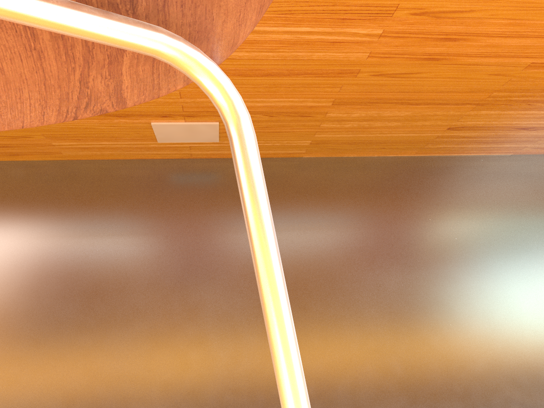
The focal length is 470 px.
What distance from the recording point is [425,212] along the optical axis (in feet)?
3.42

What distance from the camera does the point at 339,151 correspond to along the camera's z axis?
3.31 ft

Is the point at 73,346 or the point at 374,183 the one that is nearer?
the point at 73,346

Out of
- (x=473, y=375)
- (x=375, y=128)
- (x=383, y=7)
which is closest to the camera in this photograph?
(x=383, y=7)

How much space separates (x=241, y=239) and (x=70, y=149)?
0.38 m

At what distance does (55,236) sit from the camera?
0.95 metres

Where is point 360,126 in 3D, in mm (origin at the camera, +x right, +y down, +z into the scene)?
(165, -143, 873)

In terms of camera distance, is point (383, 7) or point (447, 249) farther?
point (447, 249)

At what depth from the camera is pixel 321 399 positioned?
0.93m

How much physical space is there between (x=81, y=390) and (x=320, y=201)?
602 millimetres

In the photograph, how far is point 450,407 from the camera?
958 millimetres

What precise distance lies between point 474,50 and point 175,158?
2.03ft

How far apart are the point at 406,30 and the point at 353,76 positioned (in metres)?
0.12

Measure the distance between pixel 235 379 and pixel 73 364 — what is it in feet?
1.02

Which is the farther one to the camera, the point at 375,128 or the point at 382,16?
the point at 375,128

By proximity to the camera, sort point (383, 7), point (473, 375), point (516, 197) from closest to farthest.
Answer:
point (383, 7), point (473, 375), point (516, 197)

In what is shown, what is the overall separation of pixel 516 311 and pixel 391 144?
45 cm

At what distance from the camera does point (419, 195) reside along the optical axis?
1.05 m

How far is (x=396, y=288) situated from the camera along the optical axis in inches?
39.3

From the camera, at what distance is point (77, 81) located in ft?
0.70

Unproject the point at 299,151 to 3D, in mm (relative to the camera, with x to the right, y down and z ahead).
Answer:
(59, -112, 996)

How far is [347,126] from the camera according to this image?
87 cm

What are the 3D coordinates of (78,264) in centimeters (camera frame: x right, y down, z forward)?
(-38, 12, 94)
